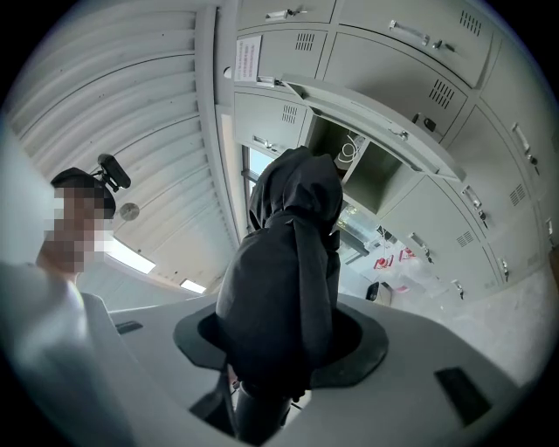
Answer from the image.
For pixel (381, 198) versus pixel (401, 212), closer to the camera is pixel (401, 212).
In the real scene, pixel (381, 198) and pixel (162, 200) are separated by 2.223 m, point to point.
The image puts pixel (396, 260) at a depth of 0.801 m.
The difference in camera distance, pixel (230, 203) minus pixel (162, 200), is 0.948 m.
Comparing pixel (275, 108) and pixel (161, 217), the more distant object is pixel (161, 217).
